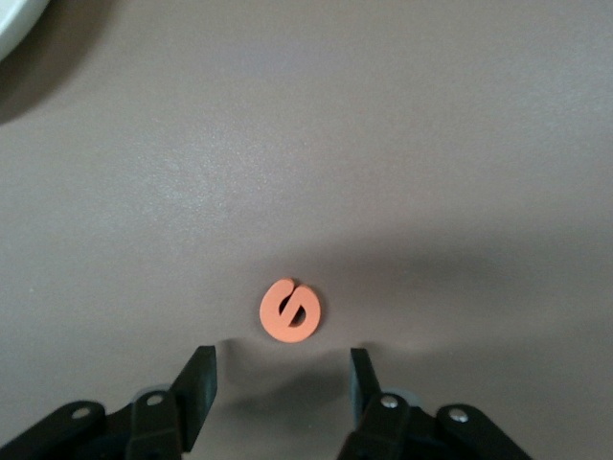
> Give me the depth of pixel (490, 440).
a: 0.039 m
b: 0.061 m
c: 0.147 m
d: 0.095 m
d
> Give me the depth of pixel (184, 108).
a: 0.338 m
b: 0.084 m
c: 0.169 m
c
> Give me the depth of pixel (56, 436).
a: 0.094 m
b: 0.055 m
a
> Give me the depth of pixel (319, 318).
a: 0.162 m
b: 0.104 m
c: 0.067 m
a
